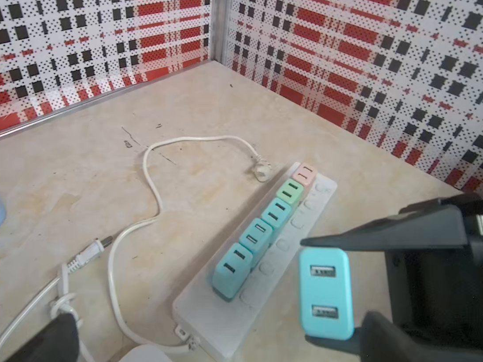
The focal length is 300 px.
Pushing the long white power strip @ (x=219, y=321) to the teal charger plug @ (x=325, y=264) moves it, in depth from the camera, closer
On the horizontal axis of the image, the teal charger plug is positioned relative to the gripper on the right.
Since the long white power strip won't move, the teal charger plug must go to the left in the image to meet it.
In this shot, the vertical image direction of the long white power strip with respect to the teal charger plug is down.
